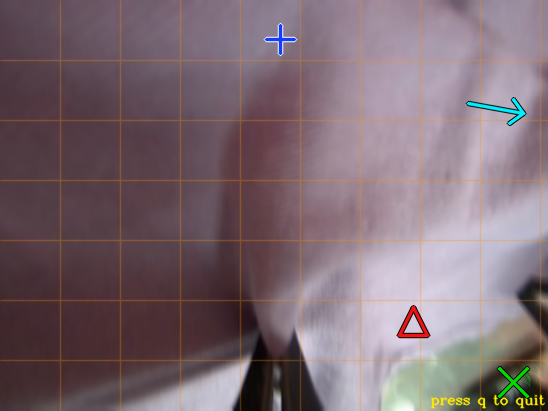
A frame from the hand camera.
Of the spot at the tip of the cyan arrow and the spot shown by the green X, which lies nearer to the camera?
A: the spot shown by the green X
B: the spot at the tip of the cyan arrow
B
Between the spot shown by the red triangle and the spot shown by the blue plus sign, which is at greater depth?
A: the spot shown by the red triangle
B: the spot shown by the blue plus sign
A
